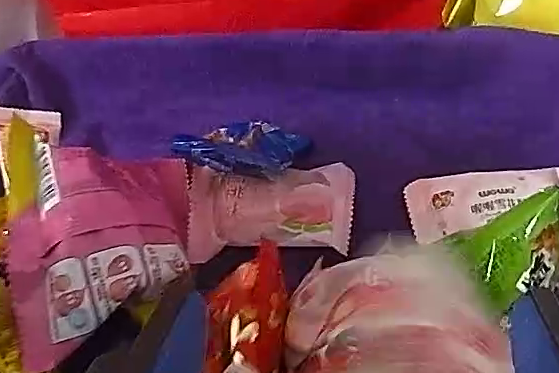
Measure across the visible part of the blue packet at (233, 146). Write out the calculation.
Physical span ~ 6.4 cm
Opposite edges: (171, 142), (306, 152)
Span in pixels = sqrt((306 - 171)**2 + (152 - 142)**2) = 135 px
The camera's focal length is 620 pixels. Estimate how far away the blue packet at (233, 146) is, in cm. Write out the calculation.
Distance from the camera = focal length * physical span / span in pixels = 620 * 6.4 / 135 = 29.4 cm
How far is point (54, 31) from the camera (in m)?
0.358
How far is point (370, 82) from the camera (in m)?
0.313
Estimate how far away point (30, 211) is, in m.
0.213
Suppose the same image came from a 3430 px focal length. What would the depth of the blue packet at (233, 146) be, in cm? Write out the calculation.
Distance from the camera = focal length * physical span / span in pixels = 3430 * 6.4 / 135 = 162.6 cm
